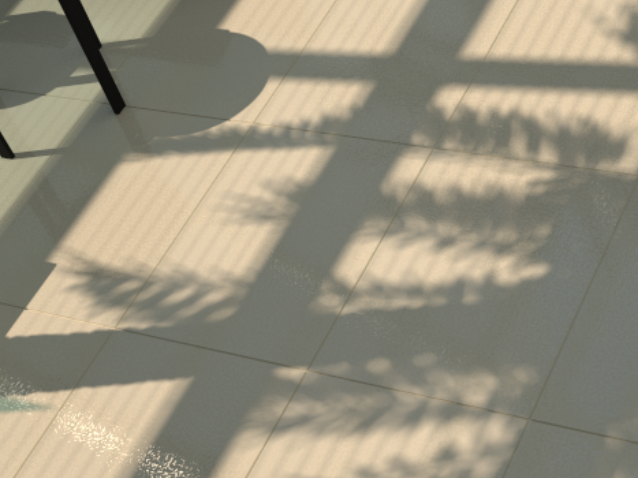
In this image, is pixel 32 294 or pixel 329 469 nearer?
pixel 329 469

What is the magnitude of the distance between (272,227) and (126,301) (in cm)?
62

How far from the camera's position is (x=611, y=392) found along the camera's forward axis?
12.2 ft

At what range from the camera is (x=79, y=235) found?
4.96 meters

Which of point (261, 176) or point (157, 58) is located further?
point (157, 58)

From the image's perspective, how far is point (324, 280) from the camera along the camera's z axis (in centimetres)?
443

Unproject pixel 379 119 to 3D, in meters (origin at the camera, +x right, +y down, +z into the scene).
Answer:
(0.25, -0.46, 5.00)

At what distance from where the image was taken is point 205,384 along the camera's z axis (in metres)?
4.21

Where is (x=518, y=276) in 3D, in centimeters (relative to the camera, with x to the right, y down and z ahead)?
(69, 12, 419)

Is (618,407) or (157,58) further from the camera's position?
(157,58)

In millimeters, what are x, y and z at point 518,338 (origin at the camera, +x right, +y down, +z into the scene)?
(665, 320, 3991)

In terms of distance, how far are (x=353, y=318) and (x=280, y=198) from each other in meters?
0.74

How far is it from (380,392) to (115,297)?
1.21 meters

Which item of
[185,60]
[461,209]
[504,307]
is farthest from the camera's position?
[185,60]

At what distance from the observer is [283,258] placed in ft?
15.0

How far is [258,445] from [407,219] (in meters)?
1.09

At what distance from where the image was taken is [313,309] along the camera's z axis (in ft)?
14.2

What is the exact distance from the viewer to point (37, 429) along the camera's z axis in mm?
4269

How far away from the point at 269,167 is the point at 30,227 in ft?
3.30

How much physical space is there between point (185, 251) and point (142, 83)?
1.13 metres

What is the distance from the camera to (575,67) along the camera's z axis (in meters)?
4.91

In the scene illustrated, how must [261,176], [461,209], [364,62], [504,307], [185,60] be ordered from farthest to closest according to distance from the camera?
1. [185,60]
2. [364,62]
3. [261,176]
4. [461,209]
5. [504,307]

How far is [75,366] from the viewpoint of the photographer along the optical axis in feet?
14.6
